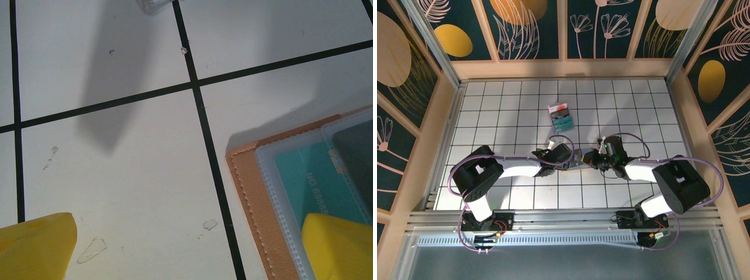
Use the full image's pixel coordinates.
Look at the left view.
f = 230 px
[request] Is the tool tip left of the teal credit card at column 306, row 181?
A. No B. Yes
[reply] B.
